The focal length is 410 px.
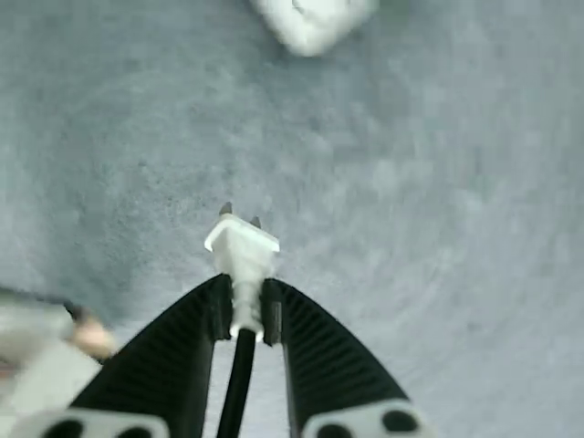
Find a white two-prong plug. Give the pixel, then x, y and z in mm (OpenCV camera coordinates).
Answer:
(242,242), at (-15, 9, 140)

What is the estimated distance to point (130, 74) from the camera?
0.18 metres

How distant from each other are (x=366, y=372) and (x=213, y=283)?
2.07 inches

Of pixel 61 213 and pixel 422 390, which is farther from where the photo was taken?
pixel 422 390

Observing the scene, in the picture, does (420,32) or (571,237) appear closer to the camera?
(420,32)

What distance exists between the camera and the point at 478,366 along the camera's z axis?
0.25 meters

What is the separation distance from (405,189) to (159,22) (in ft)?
0.42

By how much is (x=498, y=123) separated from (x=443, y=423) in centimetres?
19.8

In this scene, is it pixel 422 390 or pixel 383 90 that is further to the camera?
pixel 422 390

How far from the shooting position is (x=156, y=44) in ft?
0.56

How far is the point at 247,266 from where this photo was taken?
13.4 cm

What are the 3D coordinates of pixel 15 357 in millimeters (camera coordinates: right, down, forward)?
(-147, 77, 225)

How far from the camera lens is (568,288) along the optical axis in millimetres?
220

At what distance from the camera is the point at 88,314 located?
238mm

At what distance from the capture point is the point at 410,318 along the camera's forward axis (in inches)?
9.14

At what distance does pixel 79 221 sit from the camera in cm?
21.0

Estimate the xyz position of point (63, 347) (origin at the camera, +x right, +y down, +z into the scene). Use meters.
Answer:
(-0.125, 0.074, 0.234)

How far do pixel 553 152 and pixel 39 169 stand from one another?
9.33 inches
